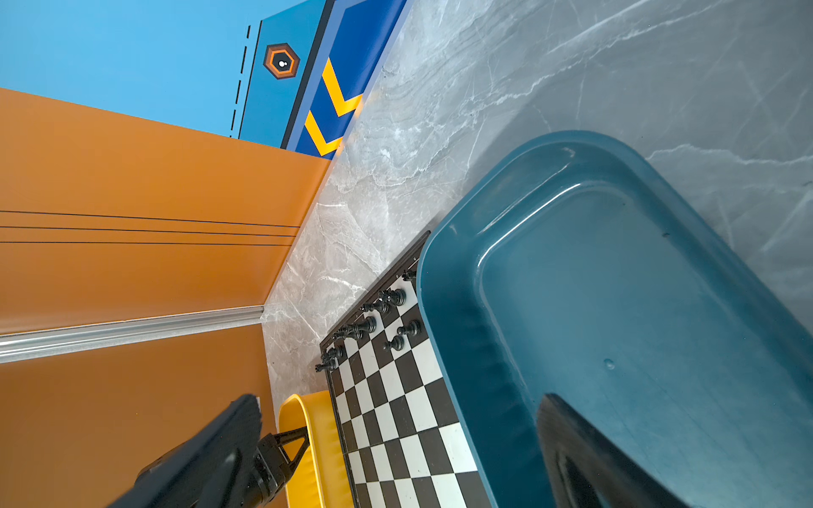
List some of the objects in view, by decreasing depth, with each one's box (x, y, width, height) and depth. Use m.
1. black chess piece: [322, 345, 24, 17]; 0.431 m
2. black chess piece: [346, 316, 31, 17]; 0.362 m
3. black and white chessboard: [329, 277, 162, 231]; 0.321 m
4. black chess piece: [379, 288, 27, 18]; 0.315 m
5. teal plastic tray: [417, 132, 396, 376]; 0.200 m

